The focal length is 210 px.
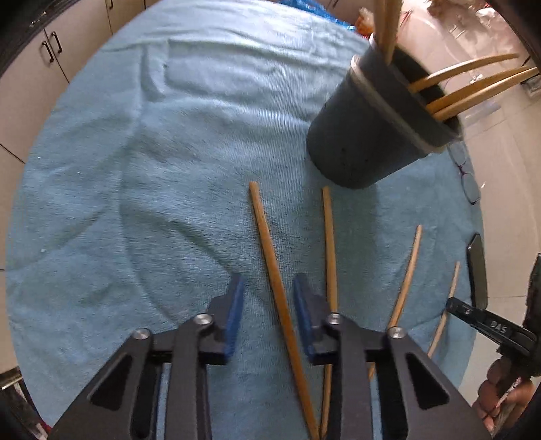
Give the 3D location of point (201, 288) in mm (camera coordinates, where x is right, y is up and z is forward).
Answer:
(-42, -39, 121)

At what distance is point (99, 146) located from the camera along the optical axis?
0.114m

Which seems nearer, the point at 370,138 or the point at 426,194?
the point at 370,138

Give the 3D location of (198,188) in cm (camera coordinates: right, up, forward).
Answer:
(-4.7, 2.5, 13.1)

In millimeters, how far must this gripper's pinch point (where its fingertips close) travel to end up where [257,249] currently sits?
21

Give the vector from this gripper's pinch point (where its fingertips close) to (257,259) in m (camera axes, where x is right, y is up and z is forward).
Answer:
(-0.007, 0.013, 0.002)

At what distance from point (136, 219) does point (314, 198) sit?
12.7cm

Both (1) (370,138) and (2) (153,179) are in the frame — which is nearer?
(1) (370,138)

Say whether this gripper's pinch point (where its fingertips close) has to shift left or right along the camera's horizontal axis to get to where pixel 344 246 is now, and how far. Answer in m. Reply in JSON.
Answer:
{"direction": "right", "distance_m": 0.058}

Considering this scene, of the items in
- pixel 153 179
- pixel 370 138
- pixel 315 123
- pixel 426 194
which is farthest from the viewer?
pixel 426 194

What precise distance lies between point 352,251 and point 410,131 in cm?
10.0

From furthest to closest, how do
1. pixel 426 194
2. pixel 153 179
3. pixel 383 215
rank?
pixel 426 194 > pixel 383 215 > pixel 153 179

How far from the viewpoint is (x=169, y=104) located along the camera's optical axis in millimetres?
135

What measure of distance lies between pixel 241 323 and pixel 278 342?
0.029 meters

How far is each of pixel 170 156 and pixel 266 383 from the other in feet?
0.576

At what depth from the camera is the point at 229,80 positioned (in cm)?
15.3

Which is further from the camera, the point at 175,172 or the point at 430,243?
the point at 430,243

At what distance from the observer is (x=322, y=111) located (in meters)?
0.136

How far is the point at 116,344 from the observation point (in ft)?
0.315

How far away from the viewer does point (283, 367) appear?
123 mm

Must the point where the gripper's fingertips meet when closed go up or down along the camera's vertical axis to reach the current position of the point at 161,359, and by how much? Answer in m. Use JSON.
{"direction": "down", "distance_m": 0.020}

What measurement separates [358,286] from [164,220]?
151 mm

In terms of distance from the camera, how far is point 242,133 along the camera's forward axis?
14.6 cm

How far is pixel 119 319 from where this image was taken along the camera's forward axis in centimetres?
10.1

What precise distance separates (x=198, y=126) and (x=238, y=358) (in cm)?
16.7

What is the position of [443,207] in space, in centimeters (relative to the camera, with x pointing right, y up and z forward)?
(23.4, 2.3, 20.5)

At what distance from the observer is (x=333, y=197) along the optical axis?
157 mm
